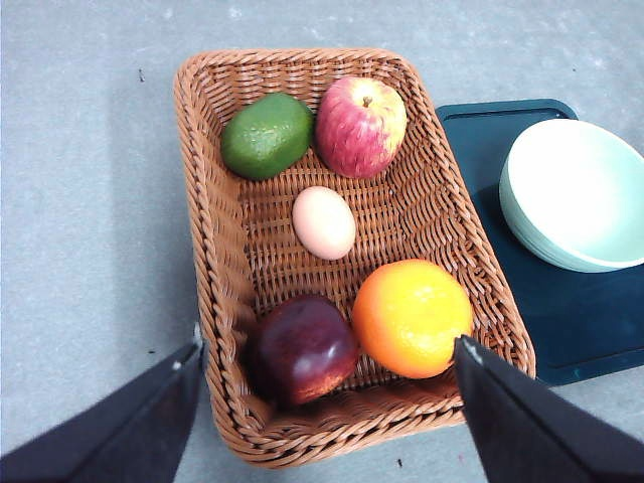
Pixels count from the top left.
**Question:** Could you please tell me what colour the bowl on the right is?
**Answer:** Pale mint green, almost white.

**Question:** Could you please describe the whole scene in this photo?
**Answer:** A brown woven basket sits on a grey surface, holding several fruit-like items and an egg-shaped object. To its right, a pale bowl rests on a dark tray. Dark gripper fingers reach in from the lower left and lower right.

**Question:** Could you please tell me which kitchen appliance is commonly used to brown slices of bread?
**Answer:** A toaster.

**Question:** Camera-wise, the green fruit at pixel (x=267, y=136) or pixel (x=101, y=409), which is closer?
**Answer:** Pixel (x=101, y=409)

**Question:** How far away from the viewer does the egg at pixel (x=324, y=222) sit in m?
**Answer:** Approximately 0.325 m

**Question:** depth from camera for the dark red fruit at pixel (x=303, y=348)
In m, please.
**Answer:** Approximately 0.262 m

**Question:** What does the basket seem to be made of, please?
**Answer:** Woven wicker or a similar material.

